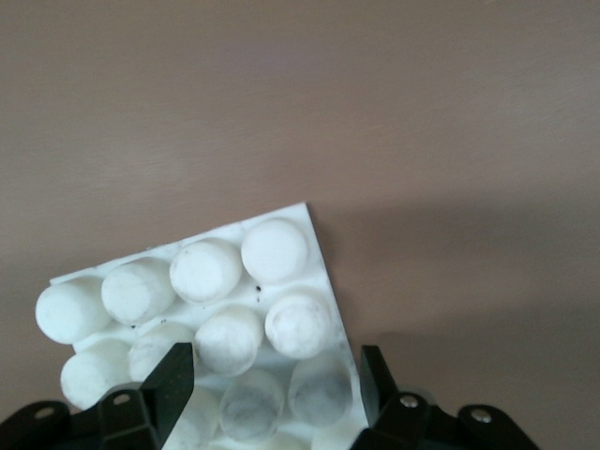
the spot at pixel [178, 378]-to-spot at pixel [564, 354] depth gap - 0.9 inches.
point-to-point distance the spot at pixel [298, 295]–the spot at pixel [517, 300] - 3.9 inches.
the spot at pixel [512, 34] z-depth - 6.0 inches.
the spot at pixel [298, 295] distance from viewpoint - 5.9 inches.
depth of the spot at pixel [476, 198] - 6.2 inches.
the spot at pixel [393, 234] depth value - 6.4 inches.
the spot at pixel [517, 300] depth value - 6.3 inches.
